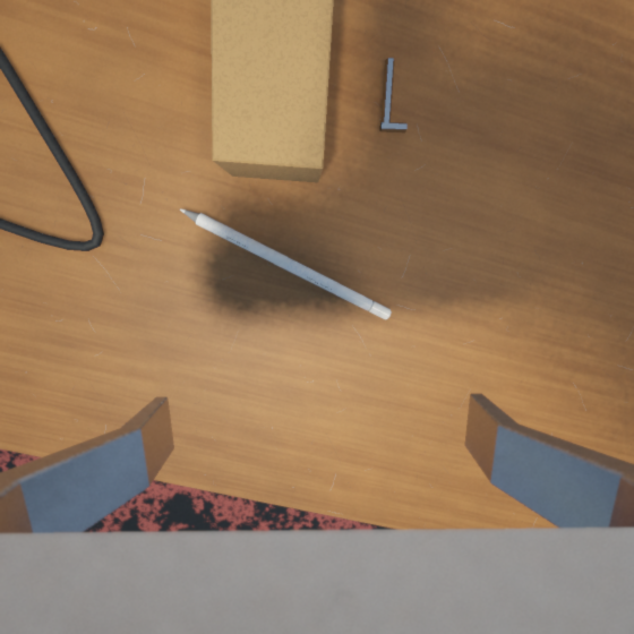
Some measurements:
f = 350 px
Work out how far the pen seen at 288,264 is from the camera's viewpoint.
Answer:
About 204 mm.
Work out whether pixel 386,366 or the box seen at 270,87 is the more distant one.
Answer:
Pixel 386,366.
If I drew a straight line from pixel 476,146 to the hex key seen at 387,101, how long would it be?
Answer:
About 57 mm.
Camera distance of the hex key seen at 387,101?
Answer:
About 188 mm.
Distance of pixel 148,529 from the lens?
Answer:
About 970 mm.
